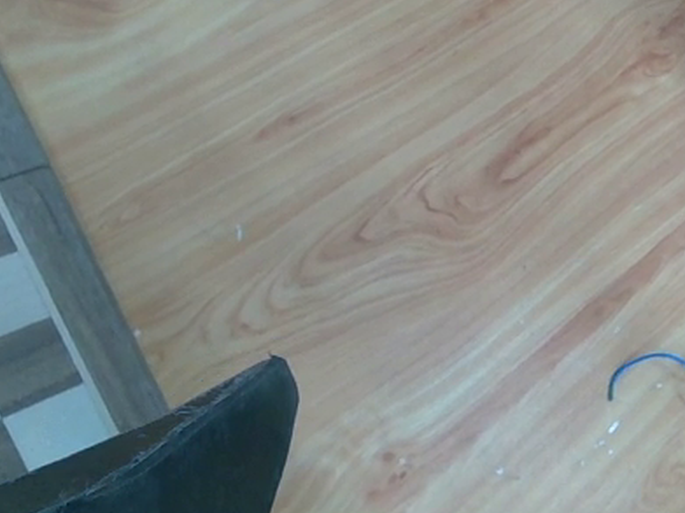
depth from camera for point (419, 97)
[inches] Say it as you would aloud.
Answer: Sixteen inches.
depth from camera for point (268, 235)
[inches] Say it as you would aloud.
Answer: Fifteen inches.
Estimate the camera's range to point (573, 135). [inches] Say it as you would aloud.
Answer: Seventeen inches.
What is the depth value of point (69, 20)? [inches] Say it as you would aloud.
Answer: Fifteen inches.
Point (402, 408) is how far from the camera? [inches] Say it as you would aloud.
Answer: Fifteen inches.
Point (105, 91) — depth? [inches] Say it as you would aloud.
Answer: Fifteen inches.
